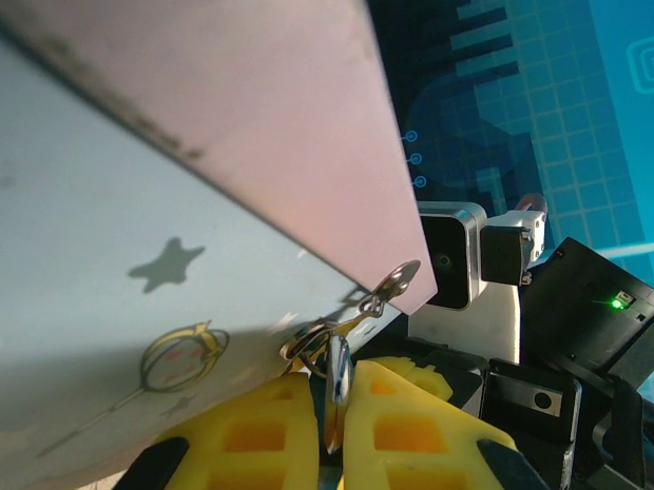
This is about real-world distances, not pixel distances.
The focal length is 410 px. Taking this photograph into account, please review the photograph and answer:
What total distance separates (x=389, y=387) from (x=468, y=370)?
8.9 cm

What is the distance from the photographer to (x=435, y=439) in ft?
0.212

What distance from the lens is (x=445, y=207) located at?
0.578 ft

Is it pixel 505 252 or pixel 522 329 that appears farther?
pixel 522 329

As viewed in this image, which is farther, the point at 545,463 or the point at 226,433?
the point at 545,463

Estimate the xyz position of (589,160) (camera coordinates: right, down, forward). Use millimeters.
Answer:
(371, -119, 577)

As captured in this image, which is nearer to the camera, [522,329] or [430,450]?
[430,450]

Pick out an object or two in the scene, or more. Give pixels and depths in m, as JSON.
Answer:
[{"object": "key", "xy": [338, 364], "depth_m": 0.074}]

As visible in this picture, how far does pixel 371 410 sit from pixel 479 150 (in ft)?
2.010

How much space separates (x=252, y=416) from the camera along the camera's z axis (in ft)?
0.231

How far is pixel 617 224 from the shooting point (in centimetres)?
56.5

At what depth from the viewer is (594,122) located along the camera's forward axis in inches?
22.73

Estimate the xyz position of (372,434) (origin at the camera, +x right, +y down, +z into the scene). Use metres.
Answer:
(0.007, 0.030, 0.065)

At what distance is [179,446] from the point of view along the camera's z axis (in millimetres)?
61

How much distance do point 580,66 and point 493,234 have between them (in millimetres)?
572

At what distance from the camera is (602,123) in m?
0.574

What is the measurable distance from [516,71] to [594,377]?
52.9 centimetres

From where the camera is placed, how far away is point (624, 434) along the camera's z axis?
212mm
